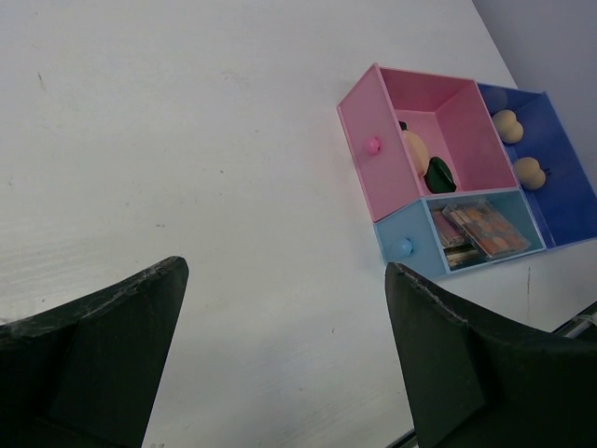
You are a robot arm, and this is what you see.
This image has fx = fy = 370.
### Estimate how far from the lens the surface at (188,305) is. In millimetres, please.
about 287 millimetres

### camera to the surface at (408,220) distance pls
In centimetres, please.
about 35.6 centimetres

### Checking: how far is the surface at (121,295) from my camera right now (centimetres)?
about 10.2 centimetres

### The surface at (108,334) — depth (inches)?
about 3.6 inches

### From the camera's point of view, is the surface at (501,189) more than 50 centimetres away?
no

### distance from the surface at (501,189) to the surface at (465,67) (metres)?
about 0.304 metres

